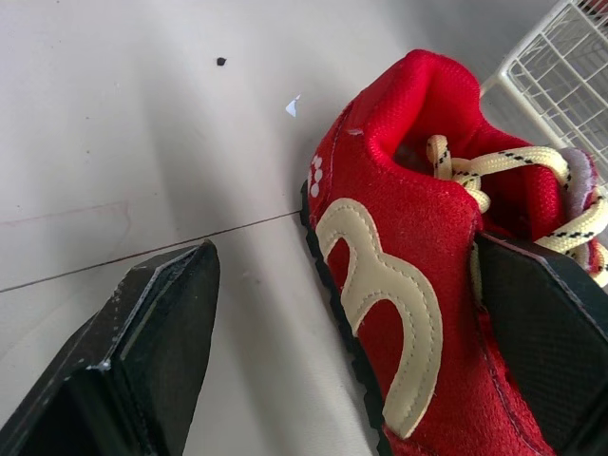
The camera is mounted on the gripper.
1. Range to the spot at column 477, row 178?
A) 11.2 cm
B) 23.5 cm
A
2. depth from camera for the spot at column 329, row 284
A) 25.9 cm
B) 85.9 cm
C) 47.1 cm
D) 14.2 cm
D
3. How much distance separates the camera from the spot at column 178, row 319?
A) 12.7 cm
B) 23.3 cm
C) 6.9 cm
C
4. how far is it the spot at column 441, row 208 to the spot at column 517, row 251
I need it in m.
0.022 m.
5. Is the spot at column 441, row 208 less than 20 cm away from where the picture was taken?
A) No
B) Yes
B
